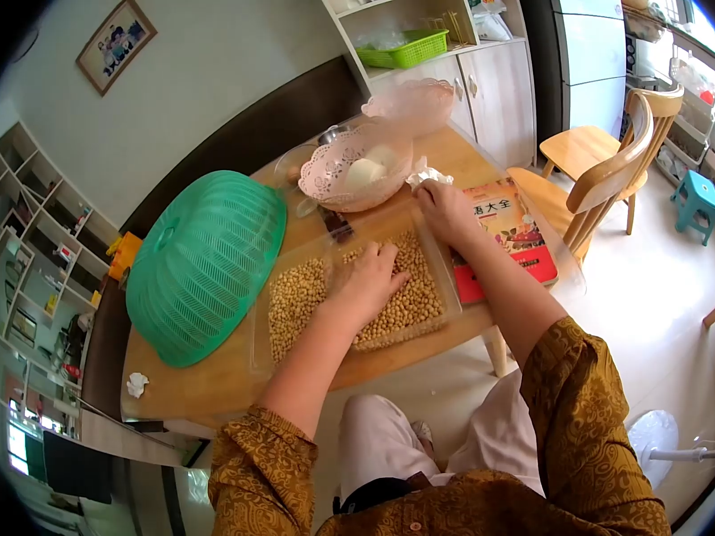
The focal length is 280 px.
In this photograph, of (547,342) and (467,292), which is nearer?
(547,342)

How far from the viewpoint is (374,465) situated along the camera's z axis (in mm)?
461

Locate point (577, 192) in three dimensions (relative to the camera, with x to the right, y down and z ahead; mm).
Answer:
(269, -95, 248)

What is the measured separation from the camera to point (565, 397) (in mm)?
183

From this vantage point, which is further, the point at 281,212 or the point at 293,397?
the point at 281,212

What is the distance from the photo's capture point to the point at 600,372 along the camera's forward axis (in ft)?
0.597

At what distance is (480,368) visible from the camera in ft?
2.951

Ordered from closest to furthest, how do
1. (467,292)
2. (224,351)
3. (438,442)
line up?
(467,292) → (224,351) → (438,442)

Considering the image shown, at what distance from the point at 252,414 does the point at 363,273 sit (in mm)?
222

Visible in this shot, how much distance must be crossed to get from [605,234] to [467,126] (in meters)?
0.819

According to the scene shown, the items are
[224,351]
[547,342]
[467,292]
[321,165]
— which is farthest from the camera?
[321,165]

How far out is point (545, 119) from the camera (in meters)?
1.054

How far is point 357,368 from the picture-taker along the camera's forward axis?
365 mm

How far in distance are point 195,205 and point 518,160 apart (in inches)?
64.51

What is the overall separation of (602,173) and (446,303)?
27.8 cm

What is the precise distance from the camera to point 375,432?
1.736 feet

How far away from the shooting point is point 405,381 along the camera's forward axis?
1.121 meters

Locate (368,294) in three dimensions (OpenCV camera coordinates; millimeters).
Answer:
(14, 32, 331)

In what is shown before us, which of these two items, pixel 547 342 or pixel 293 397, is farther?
pixel 293 397

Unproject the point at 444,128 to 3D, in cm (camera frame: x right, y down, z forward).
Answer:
(19.4, -32.0, 54.7)

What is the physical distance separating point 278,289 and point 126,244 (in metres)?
1.543

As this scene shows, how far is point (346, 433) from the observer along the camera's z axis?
21.78 inches

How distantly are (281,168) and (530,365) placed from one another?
2.327ft
